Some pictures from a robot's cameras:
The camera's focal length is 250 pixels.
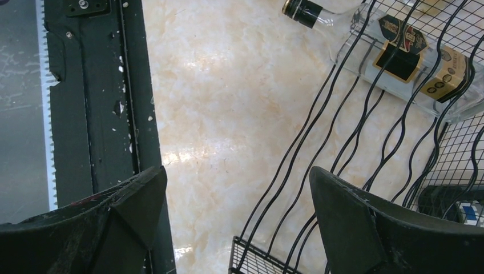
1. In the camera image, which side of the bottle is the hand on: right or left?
Left.
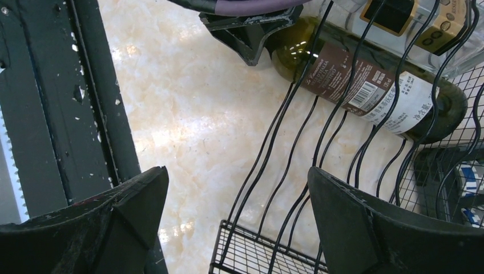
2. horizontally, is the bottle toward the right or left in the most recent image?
Right.
